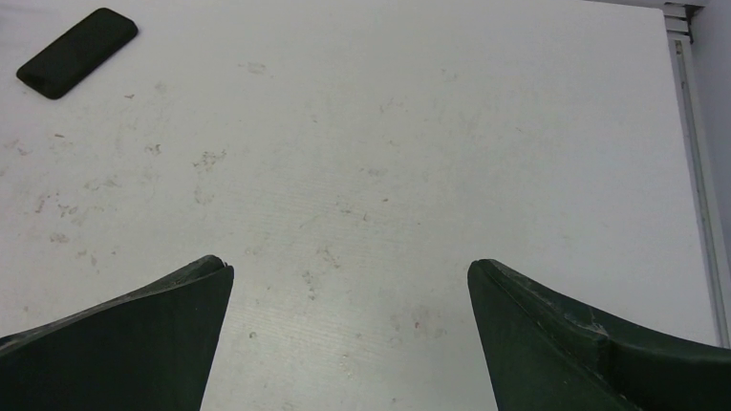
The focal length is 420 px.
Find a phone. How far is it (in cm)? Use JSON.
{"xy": [101, 33], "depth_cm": 55.0}
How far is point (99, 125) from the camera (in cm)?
49.2
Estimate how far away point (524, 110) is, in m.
0.481
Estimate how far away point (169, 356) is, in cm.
10.2
